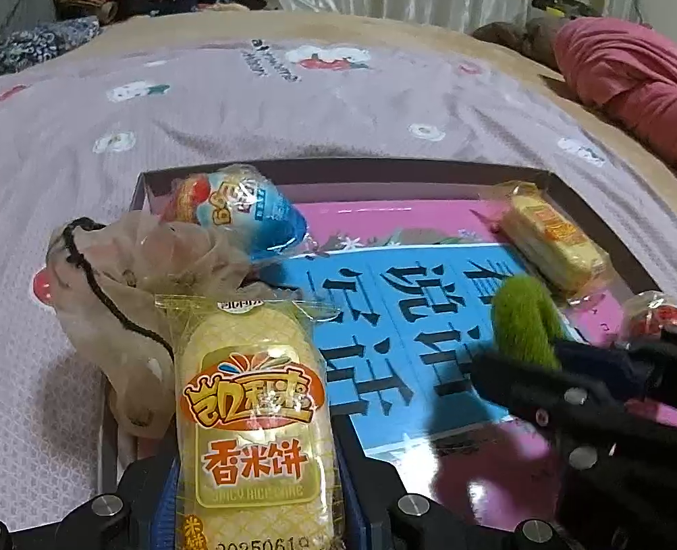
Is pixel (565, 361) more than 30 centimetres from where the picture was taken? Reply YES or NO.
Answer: NO
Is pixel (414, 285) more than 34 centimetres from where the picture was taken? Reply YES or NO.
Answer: NO
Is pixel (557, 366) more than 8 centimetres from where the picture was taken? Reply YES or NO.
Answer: YES
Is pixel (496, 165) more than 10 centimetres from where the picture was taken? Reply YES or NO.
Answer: YES
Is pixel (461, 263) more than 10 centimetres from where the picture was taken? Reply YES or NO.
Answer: YES
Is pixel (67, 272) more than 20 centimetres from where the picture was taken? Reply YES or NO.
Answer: NO
